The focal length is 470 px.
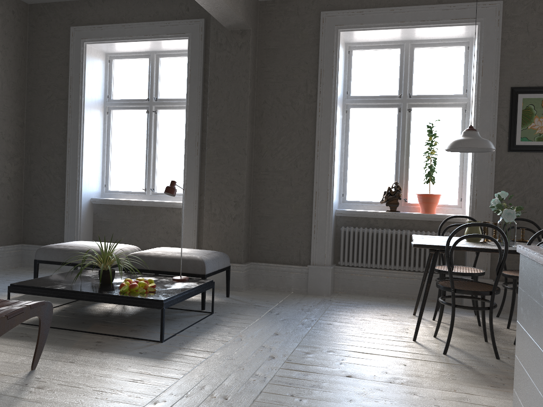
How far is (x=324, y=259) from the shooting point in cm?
493

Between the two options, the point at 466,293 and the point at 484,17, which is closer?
the point at 466,293

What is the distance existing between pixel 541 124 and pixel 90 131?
16.5 ft

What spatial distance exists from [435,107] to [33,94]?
16.0ft

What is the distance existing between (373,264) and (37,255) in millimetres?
3356

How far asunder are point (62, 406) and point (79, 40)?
4.75 meters

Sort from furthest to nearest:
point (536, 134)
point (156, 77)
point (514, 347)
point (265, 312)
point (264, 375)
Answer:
point (156, 77) > point (536, 134) > point (265, 312) > point (514, 347) > point (264, 375)

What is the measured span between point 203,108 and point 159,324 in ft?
8.50

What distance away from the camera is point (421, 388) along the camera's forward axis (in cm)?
262

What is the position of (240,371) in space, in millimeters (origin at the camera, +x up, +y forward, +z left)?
(-986, 2759, 301)

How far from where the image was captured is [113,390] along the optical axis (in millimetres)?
2436

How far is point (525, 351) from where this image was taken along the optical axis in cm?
204

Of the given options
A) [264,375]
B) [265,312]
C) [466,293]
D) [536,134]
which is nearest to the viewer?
[264,375]

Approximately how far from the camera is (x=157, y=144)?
5922 mm

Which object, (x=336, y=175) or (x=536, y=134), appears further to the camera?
(x=336, y=175)

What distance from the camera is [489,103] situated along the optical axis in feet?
14.8

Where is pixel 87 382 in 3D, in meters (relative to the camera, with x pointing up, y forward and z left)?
(-0.96, 2.52, 1.10)

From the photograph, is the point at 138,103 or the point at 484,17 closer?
the point at 484,17

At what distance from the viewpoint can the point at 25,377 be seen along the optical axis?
255 centimetres

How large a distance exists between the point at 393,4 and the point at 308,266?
2.82 metres

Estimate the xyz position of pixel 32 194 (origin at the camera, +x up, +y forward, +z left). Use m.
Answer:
(0.12, 5.90, 3.25)

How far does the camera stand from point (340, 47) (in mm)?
4954

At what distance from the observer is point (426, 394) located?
254 cm
